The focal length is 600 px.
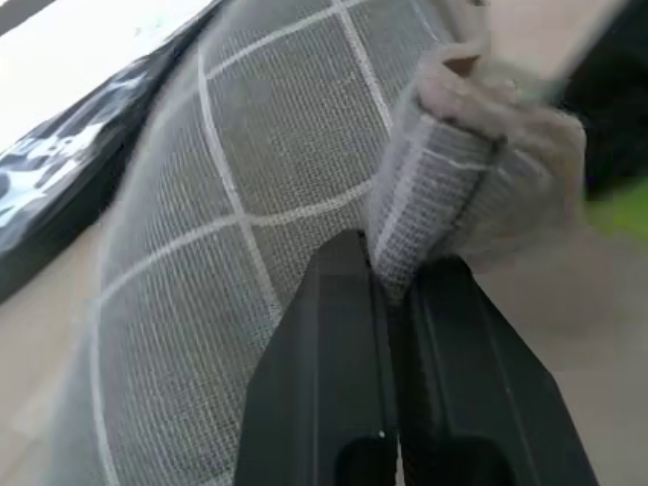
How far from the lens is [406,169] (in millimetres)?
69

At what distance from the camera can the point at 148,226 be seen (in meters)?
0.114

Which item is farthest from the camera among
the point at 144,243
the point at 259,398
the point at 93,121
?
the point at 93,121

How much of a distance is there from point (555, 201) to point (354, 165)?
0.043 meters

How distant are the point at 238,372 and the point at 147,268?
28 millimetres

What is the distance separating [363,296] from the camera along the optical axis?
7.2 centimetres

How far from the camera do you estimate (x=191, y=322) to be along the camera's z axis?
0.335ft

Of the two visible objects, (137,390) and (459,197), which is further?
(137,390)

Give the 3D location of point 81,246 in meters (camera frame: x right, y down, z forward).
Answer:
(-0.144, 0.002, 0.356)

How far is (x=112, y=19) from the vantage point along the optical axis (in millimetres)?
881

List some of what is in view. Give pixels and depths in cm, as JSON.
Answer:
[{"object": "grey plaid fabric pouch", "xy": [229, 249], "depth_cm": 10.8}]

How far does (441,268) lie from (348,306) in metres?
0.014

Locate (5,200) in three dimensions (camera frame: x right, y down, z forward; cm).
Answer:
(-22.4, -3.0, 41.7)

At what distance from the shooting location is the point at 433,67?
0.066m

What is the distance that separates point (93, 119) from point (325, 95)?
392 millimetres

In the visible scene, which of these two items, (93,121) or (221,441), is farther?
(93,121)

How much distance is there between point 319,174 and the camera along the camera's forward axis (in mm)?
112

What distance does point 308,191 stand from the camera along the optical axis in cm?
11.1
